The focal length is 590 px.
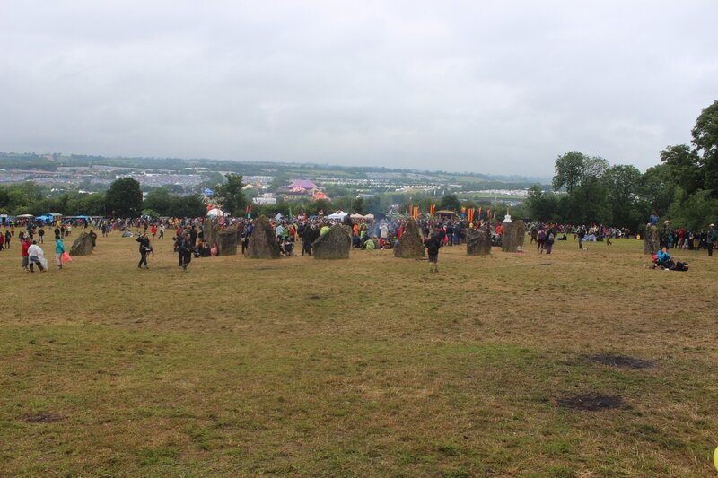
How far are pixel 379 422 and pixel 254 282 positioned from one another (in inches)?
561

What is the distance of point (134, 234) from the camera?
62.1 meters

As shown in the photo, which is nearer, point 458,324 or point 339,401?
point 339,401

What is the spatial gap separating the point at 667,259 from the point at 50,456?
24.0 m

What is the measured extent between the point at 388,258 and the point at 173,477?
23837 mm

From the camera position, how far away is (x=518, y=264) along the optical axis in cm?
2720

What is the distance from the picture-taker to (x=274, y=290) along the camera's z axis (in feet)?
64.0

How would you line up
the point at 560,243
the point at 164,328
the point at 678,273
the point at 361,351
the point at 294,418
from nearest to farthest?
the point at 294,418, the point at 361,351, the point at 164,328, the point at 678,273, the point at 560,243

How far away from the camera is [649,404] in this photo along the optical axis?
862 cm

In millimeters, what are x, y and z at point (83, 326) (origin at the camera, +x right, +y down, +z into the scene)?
(-6556, 2089, 14133)

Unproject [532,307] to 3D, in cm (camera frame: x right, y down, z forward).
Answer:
(480, 189, 1645)

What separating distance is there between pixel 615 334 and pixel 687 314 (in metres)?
3.33

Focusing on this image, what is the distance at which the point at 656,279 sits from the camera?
21.3m

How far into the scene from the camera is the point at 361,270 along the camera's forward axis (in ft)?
81.4

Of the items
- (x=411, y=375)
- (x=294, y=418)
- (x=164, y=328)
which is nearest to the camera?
(x=294, y=418)

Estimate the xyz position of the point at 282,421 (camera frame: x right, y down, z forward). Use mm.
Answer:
(-1017, 2427, 7887)

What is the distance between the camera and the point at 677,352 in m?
11.6

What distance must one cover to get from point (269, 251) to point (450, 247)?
1469 cm

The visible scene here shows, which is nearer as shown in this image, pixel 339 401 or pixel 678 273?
pixel 339 401

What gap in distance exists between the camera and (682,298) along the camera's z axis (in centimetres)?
1742

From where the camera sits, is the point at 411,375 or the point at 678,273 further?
the point at 678,273

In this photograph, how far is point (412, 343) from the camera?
12.7 metres

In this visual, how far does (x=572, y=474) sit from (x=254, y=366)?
6.19 metres
